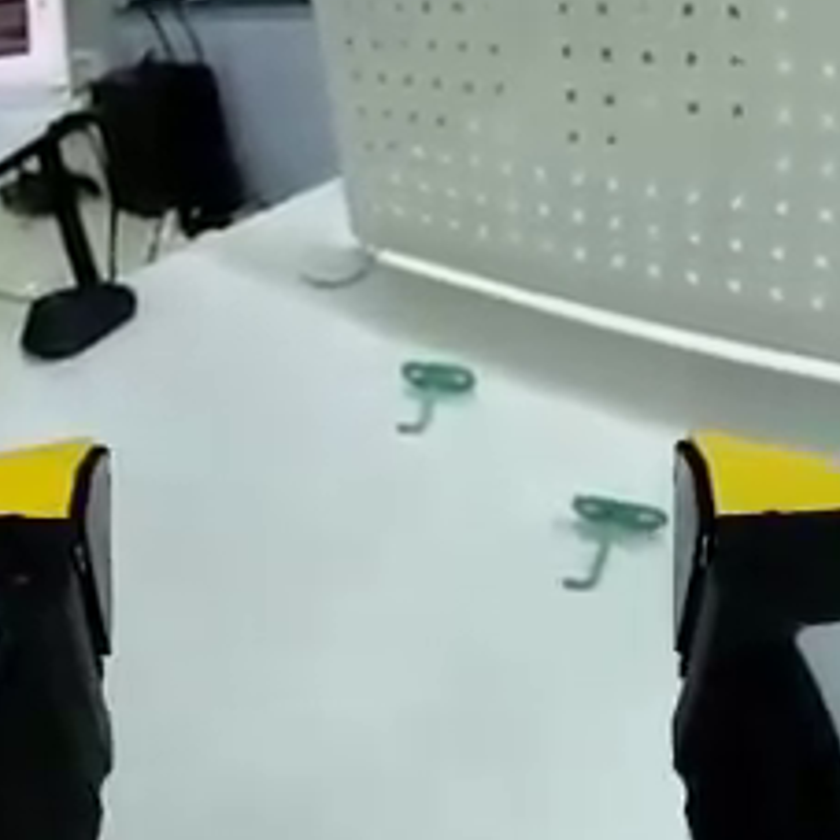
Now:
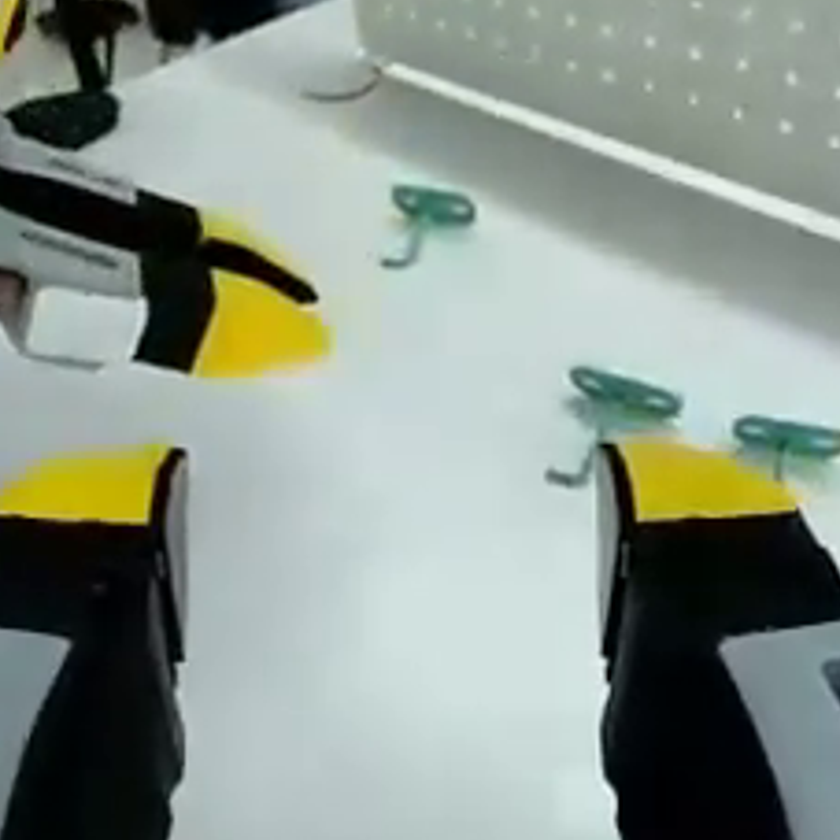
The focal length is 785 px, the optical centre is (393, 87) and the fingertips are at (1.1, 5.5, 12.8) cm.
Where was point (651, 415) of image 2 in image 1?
[643, 530]
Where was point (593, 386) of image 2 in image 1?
[593, 511]
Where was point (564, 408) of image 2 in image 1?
[568, 531]
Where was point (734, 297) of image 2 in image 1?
[712, 425]
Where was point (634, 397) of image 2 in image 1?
[628, 516]
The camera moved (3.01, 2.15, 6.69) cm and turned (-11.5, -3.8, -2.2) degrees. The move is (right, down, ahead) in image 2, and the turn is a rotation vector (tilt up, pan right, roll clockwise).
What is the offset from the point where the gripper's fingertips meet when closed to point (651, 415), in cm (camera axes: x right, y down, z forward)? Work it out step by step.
Same point in image 1: (643, 530)
Lens distortion: too large to triangulate
Depth ≈ 26.0 cm
Right of the camera ≈ 9.5 cm
Down from the camera ≈ 12.1 cm
From the fingertips = (right, down, depth) − fingertips = (9.5, 12.1, 26.0) − (1.1, 5.5, 12.8) = (8.4, 6.6, 13.2) cm
Between the fingers? no
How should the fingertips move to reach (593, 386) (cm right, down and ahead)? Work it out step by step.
Same point in image 1: (593, 511)
Lens distortion: too large to triangulate
Depth ≈ 26.7 cm
Right of the camera ≈ 7.4 cm
Down from the camera ≈ 11.0 cm
From the fingertips = (right, down, depth) − fingertips = (7.4, 11.0, 26.7) − (1.1, 5.5, 12.8) = (6.3, 5.5, 13.9) cm
Between the fingers? no
